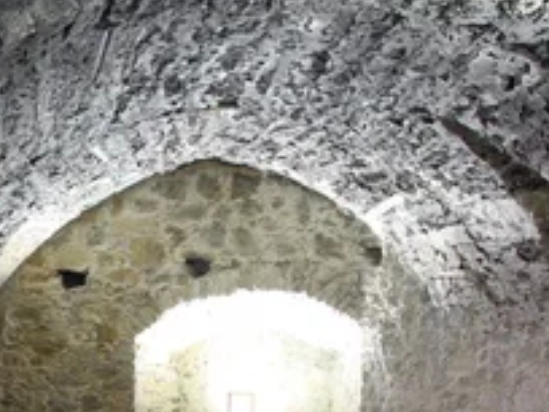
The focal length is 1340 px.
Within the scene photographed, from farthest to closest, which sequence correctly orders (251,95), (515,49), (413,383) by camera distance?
1. (413,383)
2. (251,95)
3. (515,49)

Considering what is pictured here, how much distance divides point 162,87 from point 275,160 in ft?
5.56

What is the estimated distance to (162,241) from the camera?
829 cm

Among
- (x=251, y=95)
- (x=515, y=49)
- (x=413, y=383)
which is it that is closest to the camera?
(x=515, y=49)

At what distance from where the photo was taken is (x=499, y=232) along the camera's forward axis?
22.4 ft

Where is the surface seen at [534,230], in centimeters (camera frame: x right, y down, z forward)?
(125, 12, 658)

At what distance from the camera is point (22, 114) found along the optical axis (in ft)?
17.4

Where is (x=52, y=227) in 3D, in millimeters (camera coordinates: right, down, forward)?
(-1337, 128, 7996)

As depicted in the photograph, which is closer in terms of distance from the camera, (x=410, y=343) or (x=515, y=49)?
(x=515, y=49)

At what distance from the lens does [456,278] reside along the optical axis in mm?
7516

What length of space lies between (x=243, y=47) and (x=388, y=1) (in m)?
0.73

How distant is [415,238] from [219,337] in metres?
2.43

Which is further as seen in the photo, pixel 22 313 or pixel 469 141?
pixel 22 313

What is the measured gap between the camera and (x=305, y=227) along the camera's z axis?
8.30m

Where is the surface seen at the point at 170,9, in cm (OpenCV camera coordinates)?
(-35, -66, 456)

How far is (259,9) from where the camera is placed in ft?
15.7

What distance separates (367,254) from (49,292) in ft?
6.49

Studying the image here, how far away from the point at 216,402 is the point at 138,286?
150 centimetres

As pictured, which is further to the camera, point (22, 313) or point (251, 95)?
point (22, 313)

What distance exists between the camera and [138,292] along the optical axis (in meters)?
8.26

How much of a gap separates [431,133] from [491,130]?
1.29 ft

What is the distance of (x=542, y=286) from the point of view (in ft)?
22.8

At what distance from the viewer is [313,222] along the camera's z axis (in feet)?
27.2
